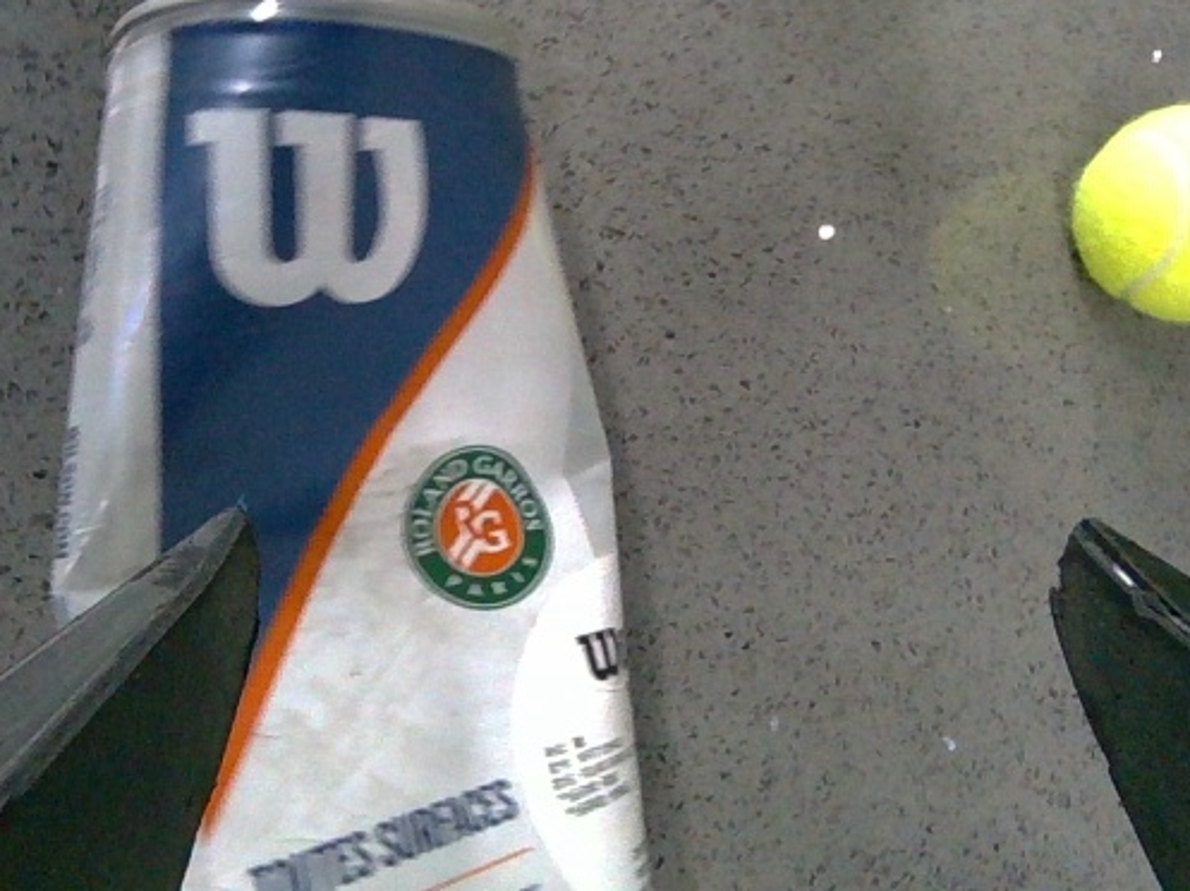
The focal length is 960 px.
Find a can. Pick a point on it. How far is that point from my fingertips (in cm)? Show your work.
Where the fingertips would meet: at (641, 542), depth ≈ 10.0 cm
Can: at (338, 461), depth ≈ 15.6 cm
Forward = object depth − fingertip depth = 15.6 − 10.0 = 5.6 cm
Right of the fingertips ≈ -4.5 cm
Down from the fingertips ≈ -0.1 cm
Total distance = √(forward² + right² + down²) = √(5.6² + (-4.5)² + (-0.1)²) = 7.2 cm
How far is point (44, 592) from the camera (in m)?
0.179
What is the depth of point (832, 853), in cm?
24.0
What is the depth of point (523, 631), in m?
0.170
